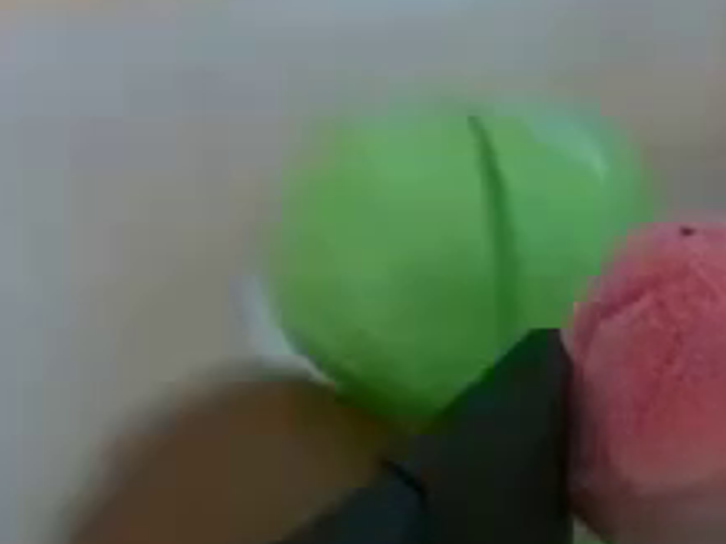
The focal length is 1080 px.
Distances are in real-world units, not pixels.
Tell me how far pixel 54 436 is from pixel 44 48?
0.218 feet

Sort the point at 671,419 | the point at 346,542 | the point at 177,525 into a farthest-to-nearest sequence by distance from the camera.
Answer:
the point at 177,525 → the point at 671,419 → the point at 346,542

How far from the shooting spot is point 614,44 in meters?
0.183

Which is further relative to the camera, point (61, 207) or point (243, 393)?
point (61, 207)

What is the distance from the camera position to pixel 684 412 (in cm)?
8.9

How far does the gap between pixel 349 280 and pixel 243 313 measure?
5.2 cm

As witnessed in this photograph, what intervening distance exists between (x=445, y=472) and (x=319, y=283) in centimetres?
6.5

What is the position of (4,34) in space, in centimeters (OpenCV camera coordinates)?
(-6.0, -4.2, 20.1)

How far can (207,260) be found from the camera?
0.186 metres

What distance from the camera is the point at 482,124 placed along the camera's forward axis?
5.17 inches

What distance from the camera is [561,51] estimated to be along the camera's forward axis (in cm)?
18.4

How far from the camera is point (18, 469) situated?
184mm

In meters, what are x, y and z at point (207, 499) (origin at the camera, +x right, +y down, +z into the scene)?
(-0.017, 0.026, 0.134)

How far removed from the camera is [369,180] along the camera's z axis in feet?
0.436

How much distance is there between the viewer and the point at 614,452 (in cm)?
9.1

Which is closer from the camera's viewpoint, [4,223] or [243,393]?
[243,393]

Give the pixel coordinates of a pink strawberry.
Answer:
(717, 393)

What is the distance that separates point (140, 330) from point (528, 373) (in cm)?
10.5
